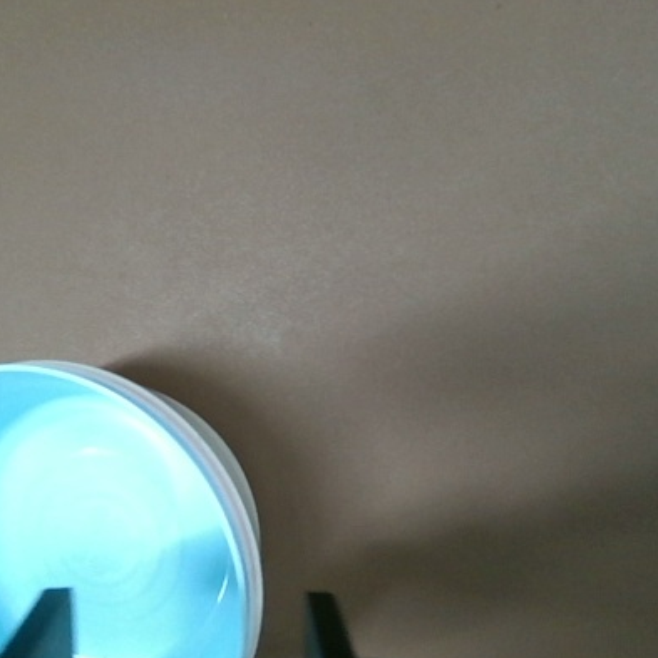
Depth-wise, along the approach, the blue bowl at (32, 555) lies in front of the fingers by 0.05 meters.
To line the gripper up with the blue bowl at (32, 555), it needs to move 0.06 meters to the left.
